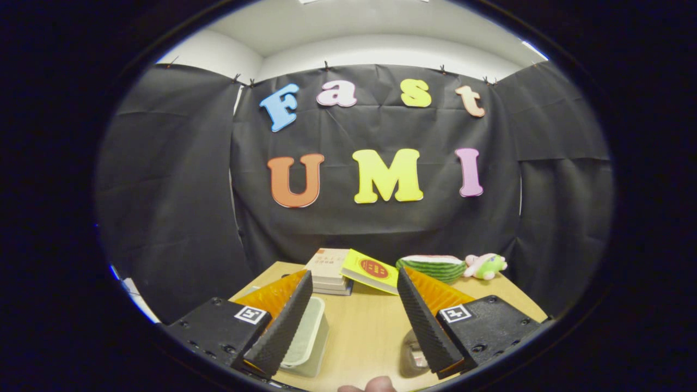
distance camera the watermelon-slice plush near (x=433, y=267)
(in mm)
599
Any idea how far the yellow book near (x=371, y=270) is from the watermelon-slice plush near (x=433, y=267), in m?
0.241
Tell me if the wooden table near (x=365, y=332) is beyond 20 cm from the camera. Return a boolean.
true
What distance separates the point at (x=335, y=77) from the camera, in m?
0.935
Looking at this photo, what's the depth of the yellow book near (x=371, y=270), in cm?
64.3
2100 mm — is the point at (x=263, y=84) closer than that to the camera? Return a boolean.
true
